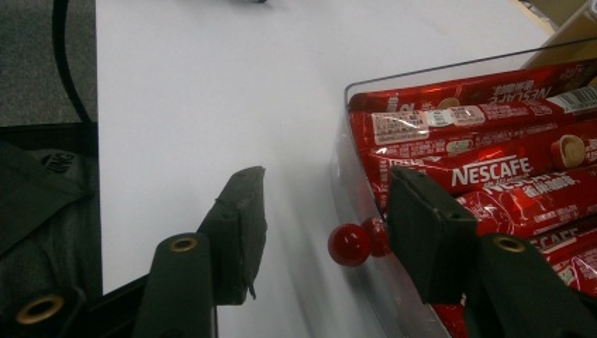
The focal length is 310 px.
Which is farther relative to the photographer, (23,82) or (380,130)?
(23,82)

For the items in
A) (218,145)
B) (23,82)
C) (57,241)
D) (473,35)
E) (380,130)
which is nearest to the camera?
(380,130)

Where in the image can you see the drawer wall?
[352,141]

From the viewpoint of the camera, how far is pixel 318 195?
0.557 ft

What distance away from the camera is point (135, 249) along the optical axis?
0.432 feet

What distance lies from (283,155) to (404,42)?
18.6cm

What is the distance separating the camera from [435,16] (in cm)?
33.0

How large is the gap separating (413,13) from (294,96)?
203 millimetres

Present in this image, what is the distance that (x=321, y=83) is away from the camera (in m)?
0.222

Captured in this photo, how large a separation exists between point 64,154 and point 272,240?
0.869ft

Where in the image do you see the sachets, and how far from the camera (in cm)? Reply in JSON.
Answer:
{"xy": [494, 172], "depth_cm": 12.4}

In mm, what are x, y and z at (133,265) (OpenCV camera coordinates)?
(-69, 40, 128)

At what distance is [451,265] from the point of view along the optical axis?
0.228 ft

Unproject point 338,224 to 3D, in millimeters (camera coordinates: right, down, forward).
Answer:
(22, 29, 163)

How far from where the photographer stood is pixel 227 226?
0.070 metres

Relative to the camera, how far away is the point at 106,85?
17.5cm

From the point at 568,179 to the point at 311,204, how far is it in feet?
0.366

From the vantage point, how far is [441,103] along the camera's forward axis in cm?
13.3

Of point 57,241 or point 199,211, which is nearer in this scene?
point 199,211
